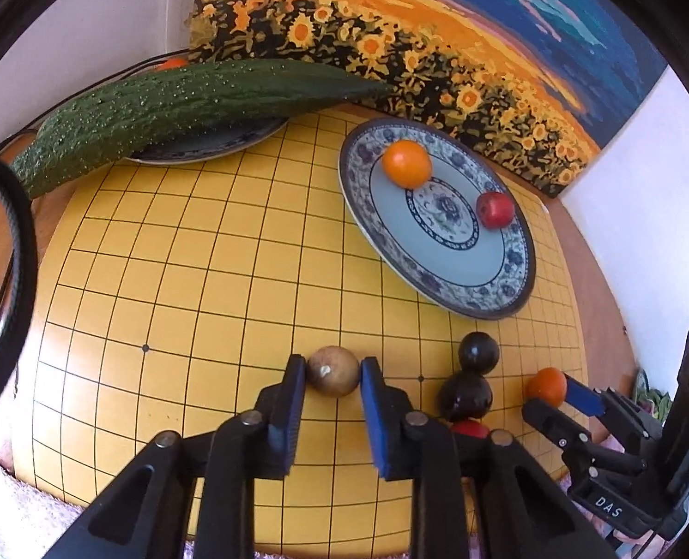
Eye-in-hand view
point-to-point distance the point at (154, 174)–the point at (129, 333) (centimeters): 10.2
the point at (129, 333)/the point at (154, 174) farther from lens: point at (154, 174)
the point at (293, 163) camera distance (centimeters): 17.7
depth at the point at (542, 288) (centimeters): 21.9
